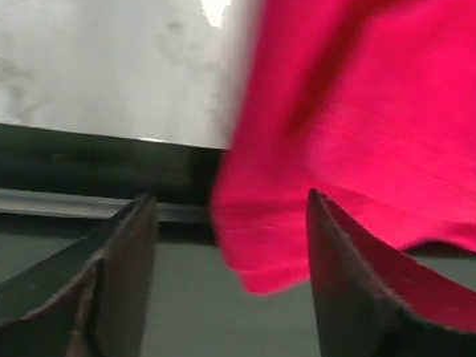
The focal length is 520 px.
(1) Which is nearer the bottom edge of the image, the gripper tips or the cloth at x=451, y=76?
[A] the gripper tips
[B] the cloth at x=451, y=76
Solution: A
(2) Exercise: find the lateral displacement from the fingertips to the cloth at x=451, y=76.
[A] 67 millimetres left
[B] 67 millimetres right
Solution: B
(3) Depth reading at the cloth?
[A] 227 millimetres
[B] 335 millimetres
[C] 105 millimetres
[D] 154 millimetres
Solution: D
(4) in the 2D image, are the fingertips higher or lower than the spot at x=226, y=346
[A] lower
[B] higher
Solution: B
